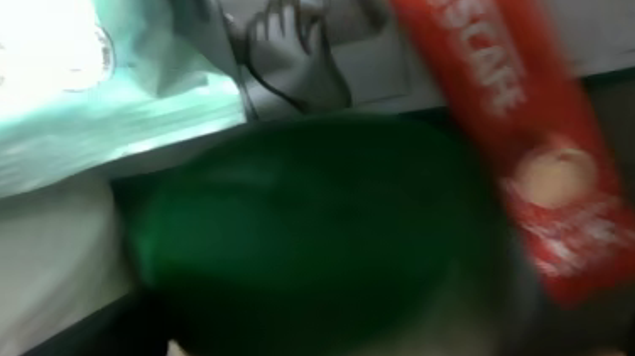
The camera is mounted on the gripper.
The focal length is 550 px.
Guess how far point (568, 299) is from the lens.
16.0 centimeters.
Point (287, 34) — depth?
12.0 centimeters.
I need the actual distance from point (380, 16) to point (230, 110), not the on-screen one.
3.8 centimeters.
